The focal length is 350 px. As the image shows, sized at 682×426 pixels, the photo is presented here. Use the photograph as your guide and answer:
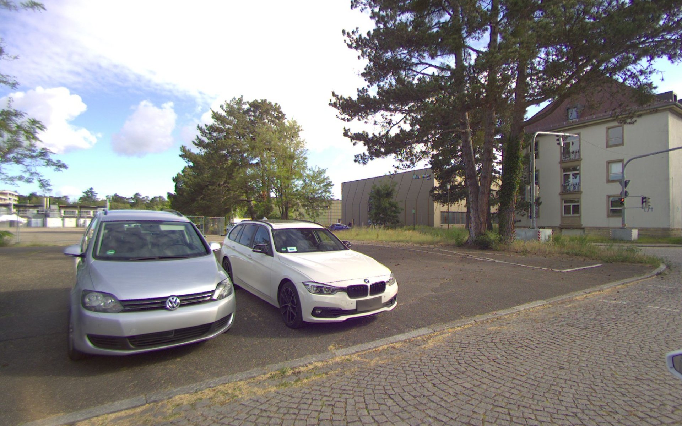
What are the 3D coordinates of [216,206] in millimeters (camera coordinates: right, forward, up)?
(-16152, 44357, 1177)

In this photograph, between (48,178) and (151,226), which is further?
(48,178)

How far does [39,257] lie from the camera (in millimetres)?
10627

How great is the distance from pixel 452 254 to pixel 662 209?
32.3 meters

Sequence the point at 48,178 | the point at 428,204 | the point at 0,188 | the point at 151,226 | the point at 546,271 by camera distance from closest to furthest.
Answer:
1. the point at 151,226
2. the point at 546,271
3. the point at 0,188
4. the point at 48,178
5. the point at 428,204

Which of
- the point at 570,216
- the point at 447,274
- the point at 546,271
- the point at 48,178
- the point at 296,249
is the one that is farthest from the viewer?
the point at 570,216

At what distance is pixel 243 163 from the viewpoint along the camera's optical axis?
47282 mm

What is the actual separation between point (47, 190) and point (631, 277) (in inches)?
753

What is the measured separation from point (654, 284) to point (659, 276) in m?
1.87

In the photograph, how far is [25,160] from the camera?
11601 millimetres

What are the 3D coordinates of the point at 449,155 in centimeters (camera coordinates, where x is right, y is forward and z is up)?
(1307, 4309, 715)

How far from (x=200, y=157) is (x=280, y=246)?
43.2 m

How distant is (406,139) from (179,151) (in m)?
39.6

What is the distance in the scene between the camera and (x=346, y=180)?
3050 inches

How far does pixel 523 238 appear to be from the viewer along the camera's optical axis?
17.6 meters

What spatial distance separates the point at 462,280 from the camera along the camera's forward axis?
8339 millimetres

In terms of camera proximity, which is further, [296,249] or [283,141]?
[283,141]

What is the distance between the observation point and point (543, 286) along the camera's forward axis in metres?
8.01

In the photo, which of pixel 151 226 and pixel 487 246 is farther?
pixel 487 246

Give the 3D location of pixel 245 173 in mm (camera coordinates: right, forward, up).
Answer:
(-12106, 43256, 5002)

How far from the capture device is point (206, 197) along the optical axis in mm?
43261

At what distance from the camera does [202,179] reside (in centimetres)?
4297

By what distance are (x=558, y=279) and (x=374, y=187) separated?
4029 centimetres
